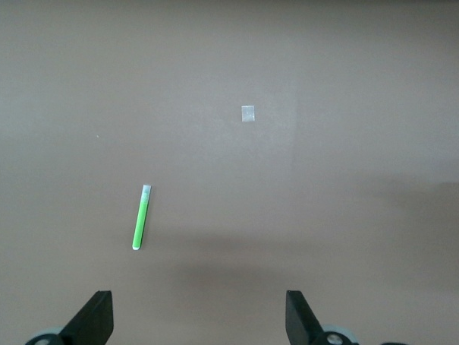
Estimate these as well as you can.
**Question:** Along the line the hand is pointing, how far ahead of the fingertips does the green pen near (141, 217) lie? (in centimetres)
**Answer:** 40.6

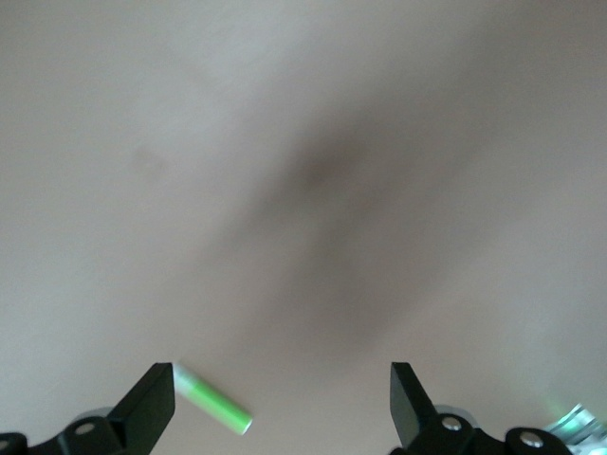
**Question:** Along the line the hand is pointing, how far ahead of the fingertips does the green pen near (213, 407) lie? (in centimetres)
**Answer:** 26.4

